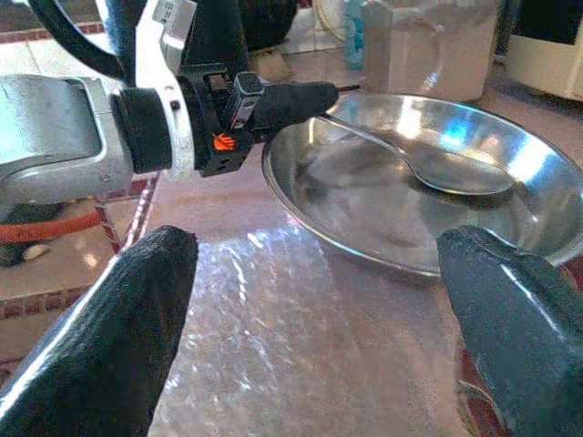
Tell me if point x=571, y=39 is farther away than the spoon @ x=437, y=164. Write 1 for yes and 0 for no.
1
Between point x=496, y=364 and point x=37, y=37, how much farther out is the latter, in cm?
By about 63.4 cm.
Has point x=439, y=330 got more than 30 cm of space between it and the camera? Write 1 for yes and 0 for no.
0
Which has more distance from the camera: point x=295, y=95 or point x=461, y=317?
The farther one is point x=295, y=95.
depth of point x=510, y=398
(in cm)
7.0 cm or so.
